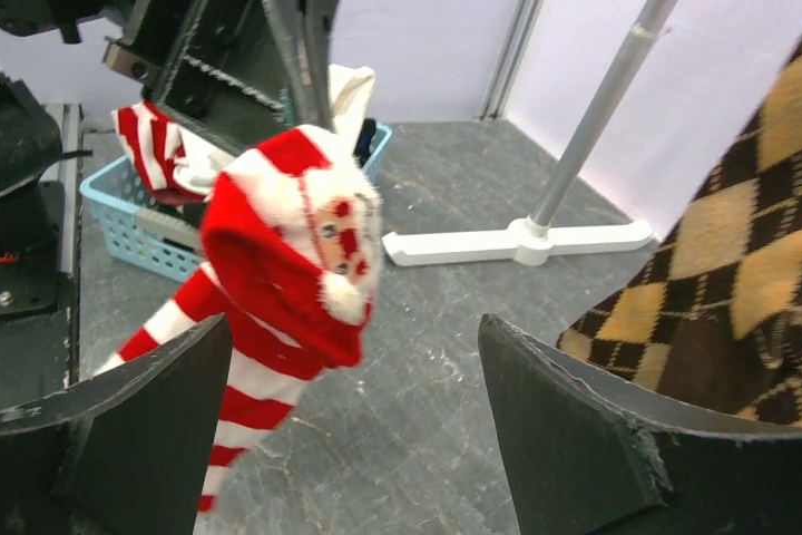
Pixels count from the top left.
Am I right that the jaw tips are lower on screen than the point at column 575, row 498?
no
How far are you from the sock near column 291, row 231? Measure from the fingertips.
0.034 metres
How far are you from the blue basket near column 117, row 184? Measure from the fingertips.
0.392 metres
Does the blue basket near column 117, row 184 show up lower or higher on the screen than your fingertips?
higher
